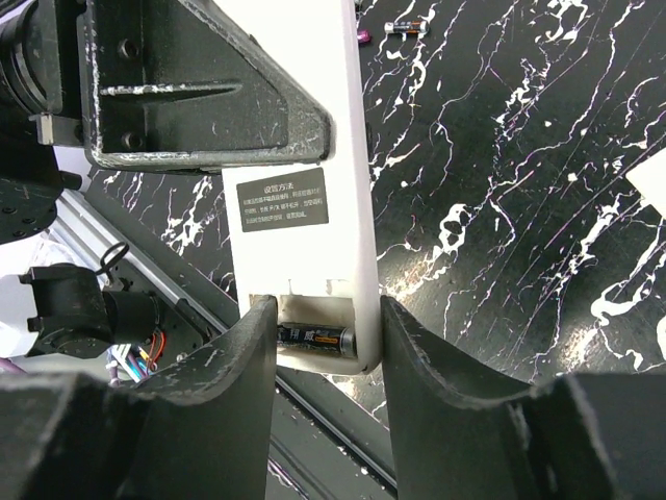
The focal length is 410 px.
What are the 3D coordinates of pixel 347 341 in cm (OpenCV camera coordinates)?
(0.3, 2.6, 12.4)

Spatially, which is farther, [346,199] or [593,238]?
[593,238]

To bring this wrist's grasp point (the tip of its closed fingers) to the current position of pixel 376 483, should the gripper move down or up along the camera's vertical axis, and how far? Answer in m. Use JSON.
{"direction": "down", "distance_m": 0.021}

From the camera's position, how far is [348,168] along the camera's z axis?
118 millimetres

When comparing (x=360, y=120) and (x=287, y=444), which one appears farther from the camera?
(x=360, y=120)

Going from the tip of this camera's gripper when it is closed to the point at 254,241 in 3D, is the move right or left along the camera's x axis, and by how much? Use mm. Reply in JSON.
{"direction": "left", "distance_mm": 26}

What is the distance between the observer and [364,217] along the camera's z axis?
122mm

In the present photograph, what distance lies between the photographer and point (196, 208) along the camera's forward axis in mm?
502

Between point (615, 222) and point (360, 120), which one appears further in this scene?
point (615, 222)

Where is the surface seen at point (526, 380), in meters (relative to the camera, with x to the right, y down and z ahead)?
(0.145, 0.097, 0.311)

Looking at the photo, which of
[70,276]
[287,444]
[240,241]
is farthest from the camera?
[70,276]

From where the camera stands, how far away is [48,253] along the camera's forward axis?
0.646 meters

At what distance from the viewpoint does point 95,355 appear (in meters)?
0.435

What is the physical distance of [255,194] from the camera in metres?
0.135

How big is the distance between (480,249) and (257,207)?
25.0 centimetres

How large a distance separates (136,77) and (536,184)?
0.294 m

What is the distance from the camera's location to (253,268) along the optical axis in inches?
5.54

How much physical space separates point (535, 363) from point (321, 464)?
21.5 cm

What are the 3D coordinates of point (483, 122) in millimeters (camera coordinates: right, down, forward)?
(126, -114, 350)

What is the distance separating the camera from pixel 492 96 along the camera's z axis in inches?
13.75

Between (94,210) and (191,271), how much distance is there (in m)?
0.239

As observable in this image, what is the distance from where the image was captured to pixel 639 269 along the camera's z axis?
286mm

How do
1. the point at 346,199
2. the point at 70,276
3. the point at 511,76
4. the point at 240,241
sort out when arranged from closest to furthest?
the point at 346,199
the point at 240,241
the point at 511,76
the point at 70,276

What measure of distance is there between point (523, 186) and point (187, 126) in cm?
28.0

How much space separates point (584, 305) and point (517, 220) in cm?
8.1

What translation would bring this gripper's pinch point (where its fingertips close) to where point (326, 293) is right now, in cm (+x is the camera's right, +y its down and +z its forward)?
(-0.2, -0.7, -2.1)

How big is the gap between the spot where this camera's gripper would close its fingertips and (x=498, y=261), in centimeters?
22.6
